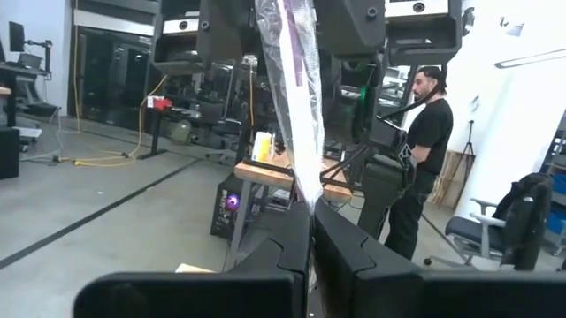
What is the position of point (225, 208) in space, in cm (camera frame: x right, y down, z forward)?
(-52.3, 41.3, 250.8)

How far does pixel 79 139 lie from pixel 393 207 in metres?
4.718

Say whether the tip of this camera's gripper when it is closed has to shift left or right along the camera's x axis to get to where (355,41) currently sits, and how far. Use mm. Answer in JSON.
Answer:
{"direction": "right", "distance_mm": 26}

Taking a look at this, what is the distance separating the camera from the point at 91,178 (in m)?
3.239

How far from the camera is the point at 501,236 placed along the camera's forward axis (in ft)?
7.252

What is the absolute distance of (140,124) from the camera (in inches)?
188.21

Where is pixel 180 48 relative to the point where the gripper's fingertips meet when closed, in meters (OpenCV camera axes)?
(-0.081, -0.096, 0.084)

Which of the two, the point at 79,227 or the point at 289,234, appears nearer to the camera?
the point at 289,234

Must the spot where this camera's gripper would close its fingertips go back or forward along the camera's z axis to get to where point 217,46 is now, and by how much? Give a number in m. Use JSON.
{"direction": "forward", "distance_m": 0.054}

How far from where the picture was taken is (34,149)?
360.6cm

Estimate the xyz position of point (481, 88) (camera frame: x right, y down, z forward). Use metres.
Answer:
(2.861, -1.063, 4.126)

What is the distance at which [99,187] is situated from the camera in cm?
306.2

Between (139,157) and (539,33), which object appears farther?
(139,157)

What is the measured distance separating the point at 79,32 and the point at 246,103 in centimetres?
302.4

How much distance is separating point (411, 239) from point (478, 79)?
3.254 m

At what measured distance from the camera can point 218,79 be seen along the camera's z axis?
14.313ft

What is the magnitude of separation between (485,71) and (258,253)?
5.083 m

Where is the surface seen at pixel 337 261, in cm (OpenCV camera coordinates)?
(1.3, 2.4, 6.9)

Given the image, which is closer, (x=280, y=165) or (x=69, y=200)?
(x=280, y=165)

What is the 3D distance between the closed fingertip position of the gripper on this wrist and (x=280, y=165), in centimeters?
192.0

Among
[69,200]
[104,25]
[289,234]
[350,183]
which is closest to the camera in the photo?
[289,234]

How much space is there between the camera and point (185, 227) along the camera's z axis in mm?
2624

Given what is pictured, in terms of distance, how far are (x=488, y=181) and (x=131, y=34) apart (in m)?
5.920

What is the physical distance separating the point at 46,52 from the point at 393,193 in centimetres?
525.0

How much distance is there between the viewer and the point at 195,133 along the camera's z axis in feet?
16.127

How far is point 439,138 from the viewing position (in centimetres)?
188.7

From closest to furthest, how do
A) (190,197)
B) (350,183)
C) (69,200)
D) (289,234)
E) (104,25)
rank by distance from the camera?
(289,234), (350,183), (69,200), (190,197), (104,25)
